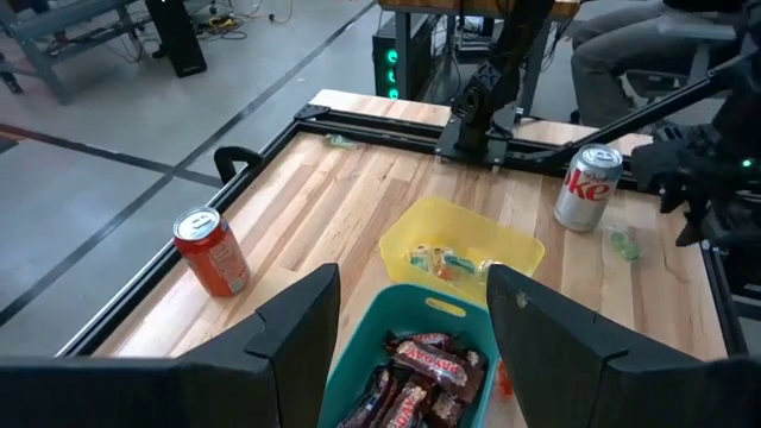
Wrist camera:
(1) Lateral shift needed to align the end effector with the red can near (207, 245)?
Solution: 22.1 centimeters to the left.
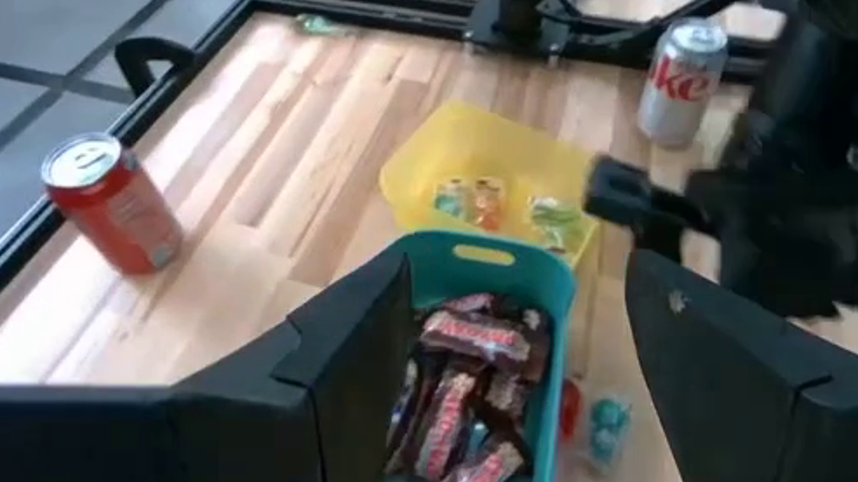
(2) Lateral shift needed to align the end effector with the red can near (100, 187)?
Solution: 29.0 centimeters to the left.
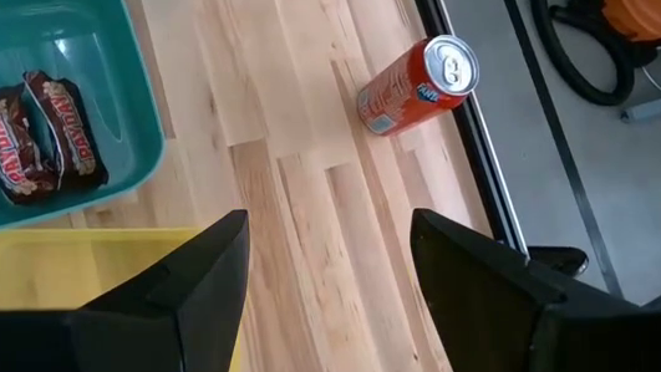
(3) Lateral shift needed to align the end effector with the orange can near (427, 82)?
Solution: 9.6 centimeters to the right.
